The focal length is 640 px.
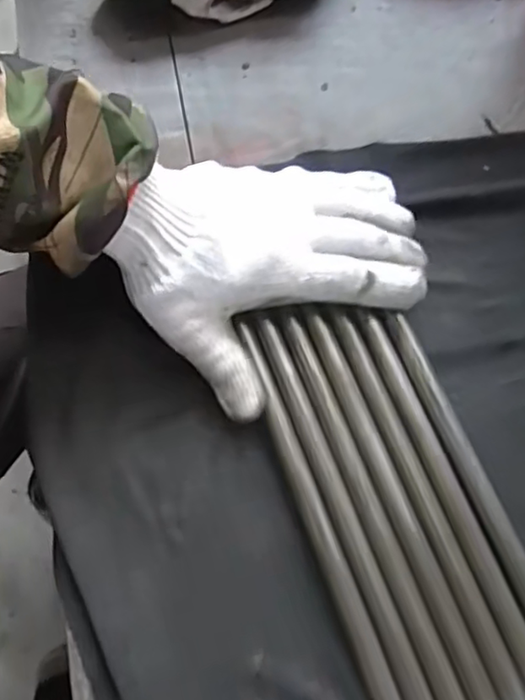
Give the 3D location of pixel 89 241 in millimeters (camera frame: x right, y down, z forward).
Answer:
(-85, -53, 298)

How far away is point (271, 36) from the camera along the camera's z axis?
1.432ft

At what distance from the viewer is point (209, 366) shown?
1.124ft

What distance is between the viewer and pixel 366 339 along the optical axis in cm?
37.2

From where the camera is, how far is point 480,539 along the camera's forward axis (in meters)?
0.36

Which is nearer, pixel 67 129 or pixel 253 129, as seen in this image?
pixel 67 129

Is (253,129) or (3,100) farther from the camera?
(253,129)

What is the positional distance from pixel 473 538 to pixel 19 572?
0.77 meters

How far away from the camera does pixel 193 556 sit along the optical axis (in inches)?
13.14

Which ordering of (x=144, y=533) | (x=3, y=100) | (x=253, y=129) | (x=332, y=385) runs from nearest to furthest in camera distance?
(x=3, y=100) → (x=144, y=533) → (x=332, y=385) → (x=253, y=129)

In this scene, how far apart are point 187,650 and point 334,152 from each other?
302mm

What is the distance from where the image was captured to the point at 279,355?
0.36m

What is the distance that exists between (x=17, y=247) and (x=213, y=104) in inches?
6.97

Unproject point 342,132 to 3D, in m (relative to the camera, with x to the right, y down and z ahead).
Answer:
(0.049, -0.143, 0.422)

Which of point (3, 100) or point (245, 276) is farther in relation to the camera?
point (245, 276)

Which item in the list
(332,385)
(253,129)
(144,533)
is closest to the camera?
(144,533)

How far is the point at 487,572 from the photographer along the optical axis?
1.149 feet

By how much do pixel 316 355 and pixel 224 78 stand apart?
0.660 feet

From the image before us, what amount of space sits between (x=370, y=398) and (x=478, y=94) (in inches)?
9.06

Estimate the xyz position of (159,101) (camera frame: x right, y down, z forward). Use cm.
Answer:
(-6.9, -16.4, 40.4)

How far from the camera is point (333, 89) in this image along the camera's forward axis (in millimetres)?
431

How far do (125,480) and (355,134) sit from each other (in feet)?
0.86

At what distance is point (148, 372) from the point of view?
0.35 m
